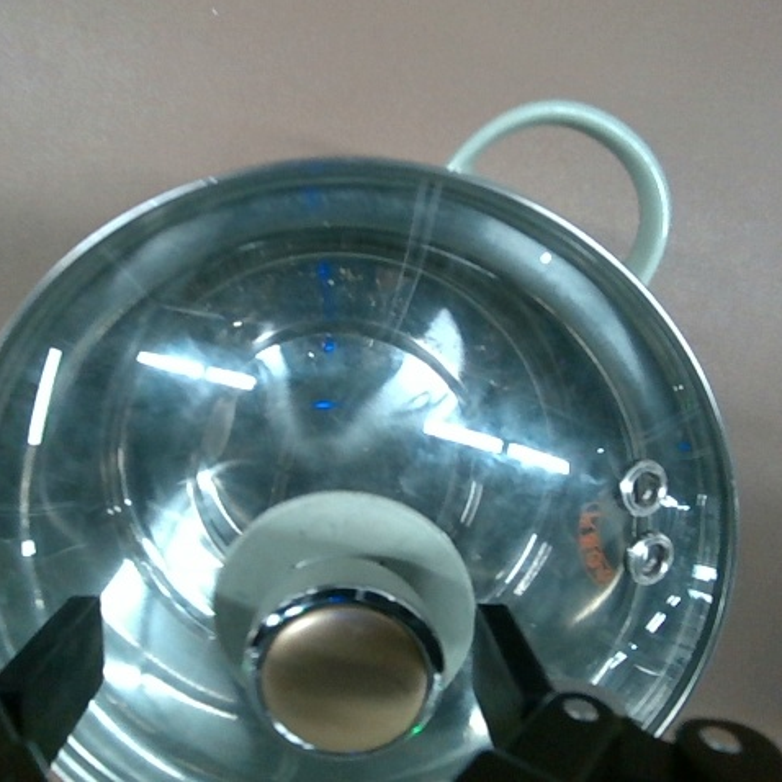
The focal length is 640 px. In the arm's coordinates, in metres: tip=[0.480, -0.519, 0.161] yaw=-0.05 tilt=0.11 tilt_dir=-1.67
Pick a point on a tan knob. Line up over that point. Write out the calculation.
Tan knob: at (347, 681)
Where the gripper would land: (289, 636)
Offset right in the image ≈ 0.015 m
Offset up in the image ≈ 0.008 m (as if seen from straight overhead; perspective puts the point's pixel below the landing spot)
Image right, in the arm's axes = (cos(yaw), sin(yaw)) = (cos(-0.05), sin(-0.05)) = (0.999, -0.050)
Image up, in the arm's axes = (-sin(yaw), cos(yaw)) = (0.050, 0.999)
Move = offset right × image right + offset up × image up = 0.015 × (0.999, -0.050) + 0.008 × (0.050, 0.999) = (0.015, 0.007) m
Target = tip + move = (0.480, -0.519) + (0.015, 0.007) = (0.495, -0.512) m
Distance to move = √(0.015² + 0.007²) = 0.017 m
Lined up already (within 0.02 m)? 0.017 < 0.02, so yes
